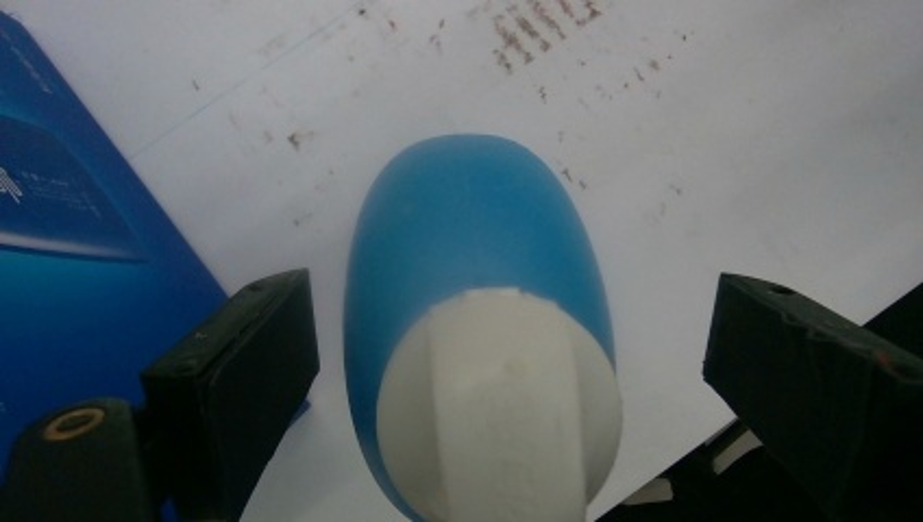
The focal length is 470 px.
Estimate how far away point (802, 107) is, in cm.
25.8
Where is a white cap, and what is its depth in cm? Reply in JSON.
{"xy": [501, 401], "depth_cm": 5.5}
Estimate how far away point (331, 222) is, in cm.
24.6
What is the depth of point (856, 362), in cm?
6.3
